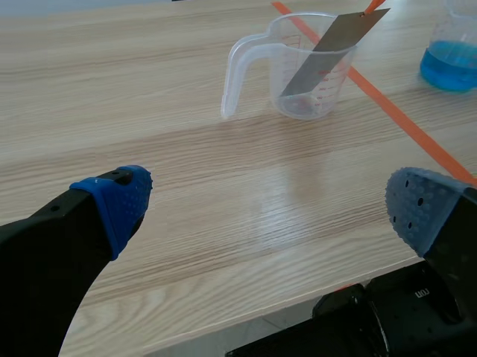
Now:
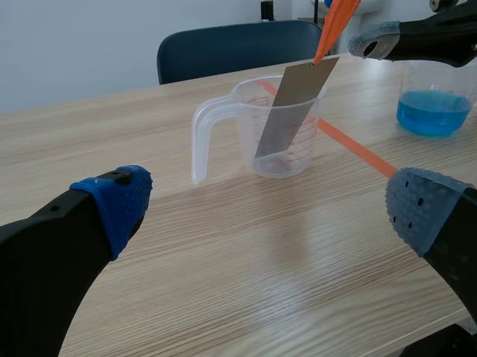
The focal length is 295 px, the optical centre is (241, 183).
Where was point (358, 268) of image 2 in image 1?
[367, 208]
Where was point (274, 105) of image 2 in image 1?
[313, 50]
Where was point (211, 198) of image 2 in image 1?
[238, 133]
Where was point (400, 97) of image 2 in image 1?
[429, 47]
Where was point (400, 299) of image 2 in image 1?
hidden
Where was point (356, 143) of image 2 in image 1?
[377, 90]
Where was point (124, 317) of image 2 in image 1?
[170, 232]
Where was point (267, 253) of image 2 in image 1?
[290, 189]
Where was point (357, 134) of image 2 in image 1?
[379, 81]
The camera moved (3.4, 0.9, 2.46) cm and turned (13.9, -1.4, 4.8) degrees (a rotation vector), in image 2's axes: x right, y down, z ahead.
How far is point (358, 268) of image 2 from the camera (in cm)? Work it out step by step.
Same point in image 1: (367, 208)
Lens distortion: small
Corrected for the turn = (367, 208) rotated by (-13.9, 1.4, -4.8) degrees = (387, 272)
Shift in x = 387 − 358 = 29 px
Pixels from centre = 387 − 241 = 146 px
Depth = (focal length × move right − pixels from centre × move ahead) / shift = (295 × 3.4 − 146 × 2.46) / 29 = (1003 − 359.16) / 29 = 643.84 / 29 = 22.2 cm
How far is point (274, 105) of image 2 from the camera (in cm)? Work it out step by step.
Same point in image 1: (313, 50)
Lens distortion: small
Corrected for the turn = (313, 50) rotated by (-13.9, 1.4, -4.8) degrees = (307, 123)
Shift in x = 307 − 274 = 33 px
Pixels from centre = 307 − 241 = 66 px
Depth = (focal length × move right − pixels from centre × move ahead) / shift = (295 × 3.4 − 66 × 2.46) / 33 = (1003 − 162.36) / 33 = 840.64 / 33 = 25.5 cm
